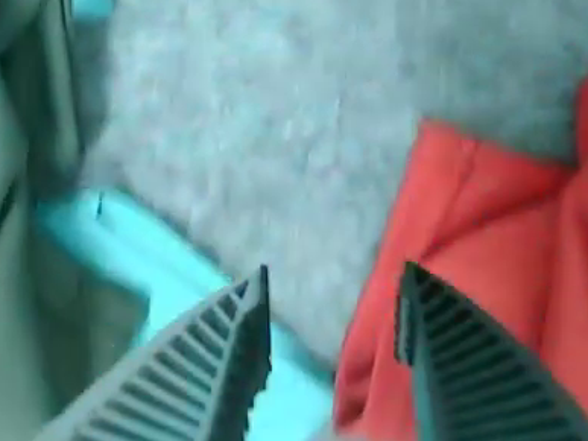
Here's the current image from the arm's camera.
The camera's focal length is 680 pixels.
By my estimate, the point at (x=521, y=190) is 21.9 cm from the camera.
The camera's distance to the point at (x=521, y=380) comes out to 9.7 cm.
The straight-line distance between the point at (x=298, y=73) and the point at (x=406, y=161) is 4.6 cm.
The estimated depth of the point at (x=494, y=47) from the camera is 21.6 cm.
